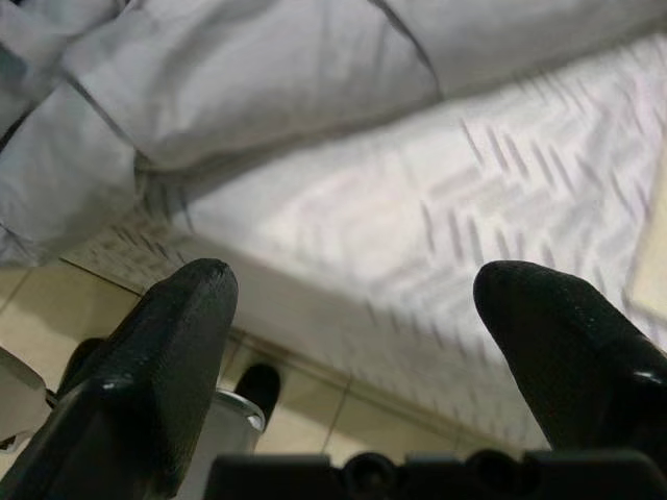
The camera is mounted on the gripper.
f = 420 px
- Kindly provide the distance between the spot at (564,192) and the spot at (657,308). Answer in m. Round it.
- 0.08 metres
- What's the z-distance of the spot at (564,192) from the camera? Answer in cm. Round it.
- 26 centimetres
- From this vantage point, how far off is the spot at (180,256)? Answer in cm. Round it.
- 33 centimetres
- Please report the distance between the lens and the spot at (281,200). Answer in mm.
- 261 millimetres
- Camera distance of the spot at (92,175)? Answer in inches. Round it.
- 9 inches
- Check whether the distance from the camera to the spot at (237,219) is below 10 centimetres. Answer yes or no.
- no
